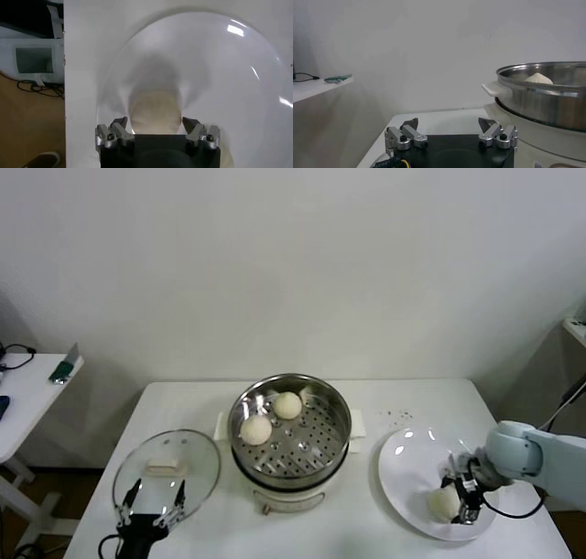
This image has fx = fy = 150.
Of the steamer at (549, 86) and the point at (407, 22), the one sitting further away is the point at (407, 22).
From where the picture was taken, the point at (508, 35) is about 61.9 cm away.
The scene depth at the point at (443, 72) is 66.9 cm.
The point at (467, 117) has a depth from the camera of 62.4 cm.
Between the point at (445, 125) and the steamer at (549, 86), the distance is 40.6 cm.
